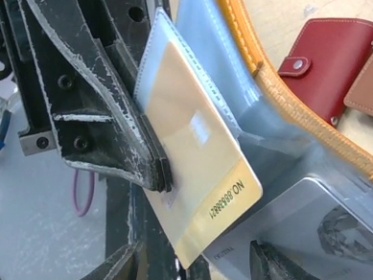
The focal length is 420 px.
How far does the dark red wallet at (327, 58) lie from the point of view of this shot, in cm? Round it.
Answer: approximately 36 cm
Could you estimate how far the whitish card at (338, 241) is from the camera, in cm? Round it.
Answer: approximately 11 cm
Calculate the distance from the surface at (282, 188) to the dark red wallet at (327, 58). In cm, please. Round it.
Answer: approximately 27 cm
Would the pale gold credit card at (203, 155) be farther from the viewpoint than the surface at (119, 116)?
Answer: nope
Give me the range from the camera to the surface at (239, 36). In cm, please. Round it.
Answer: approximately 12 cm
